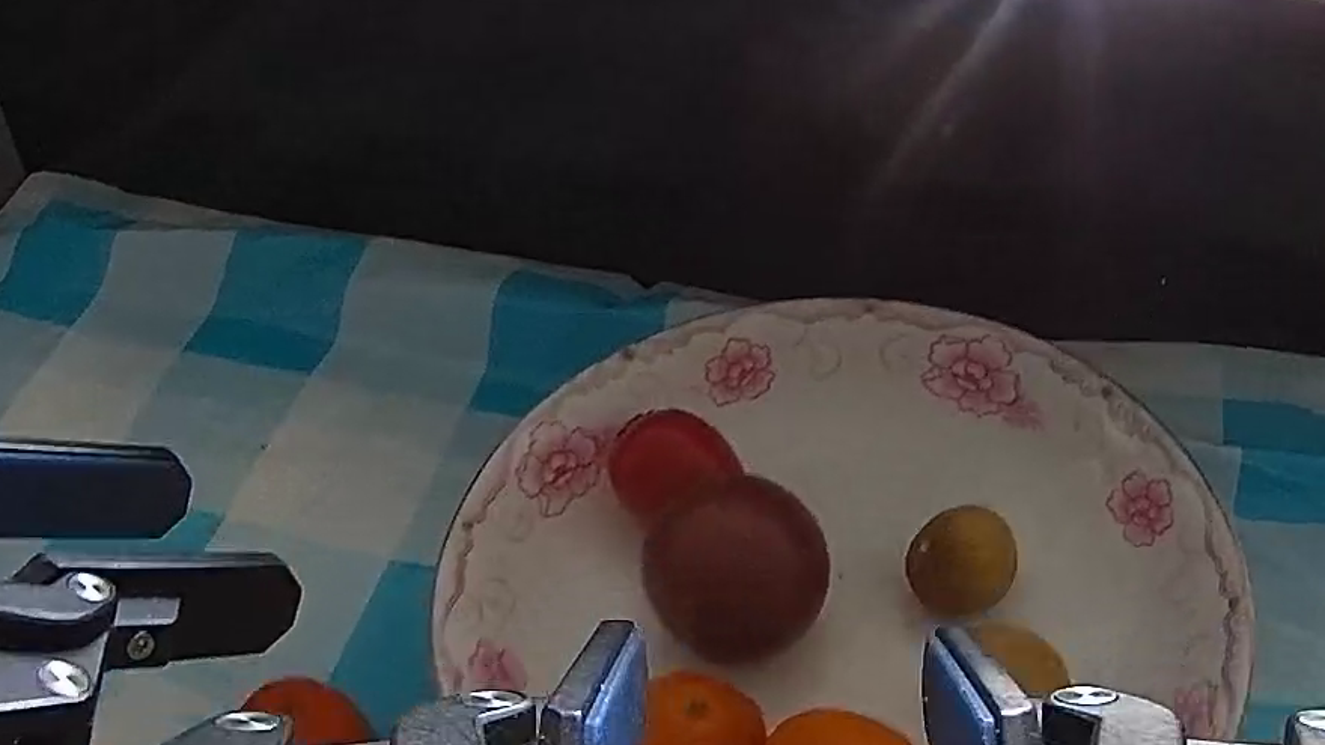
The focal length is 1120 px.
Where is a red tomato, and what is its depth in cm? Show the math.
Pixel: (667, 456)
Endpoints: (614, 487), (715, 430)
Span in the image = √((715 − 614)² + (487 − 430)²) = 116 px
Physical span ≈ 2.9 cm
Depth = focal length × physical span / span in the image = 1120 × 2.9 / 116 = 28.0 cm
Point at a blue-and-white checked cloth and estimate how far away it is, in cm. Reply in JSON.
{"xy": [333, 387], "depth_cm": 32.6}
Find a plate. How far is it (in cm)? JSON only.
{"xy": [884, 414], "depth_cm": 29.8}
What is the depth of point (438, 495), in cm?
29.9
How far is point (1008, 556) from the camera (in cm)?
24.9
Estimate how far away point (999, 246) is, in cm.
31.2
